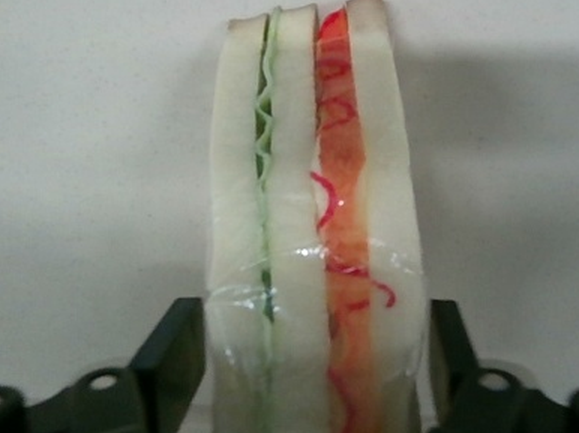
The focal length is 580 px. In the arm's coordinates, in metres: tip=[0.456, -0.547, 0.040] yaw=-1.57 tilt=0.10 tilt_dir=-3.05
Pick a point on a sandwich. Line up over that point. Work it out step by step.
Sandwich: at (314, 204)
Going straight down, the gripper lands at: (319, 322)
Gap right in the image ≈ 0.002 m
Gap up in the image ≈ 0.046 m
Image right, in the arm's axes = (cos(yaw), sin(yaw)) = (cos(-1.57), sin(-1.57)) = (0.001, -1.000)
Image up, in the arm's axes = (-sin(yaw), cos(yaw)) = (1.000, 0.001)
Move = gap right × image right + gap up × image up = 0.002 × (0.001, -1.000) + 0.046 × (1.000, 0.001) = (0.046, -0.002) m
Goal = tip + move = (0.456, -0.547) + (0.046, -0.002) = (0.502, -0.549) m
Distance to move = √(0.046² + (-0.002)²) = 0.046 m
Lined up before the move (within 0.02 m)? 0.046 ≥ 0.02, so no
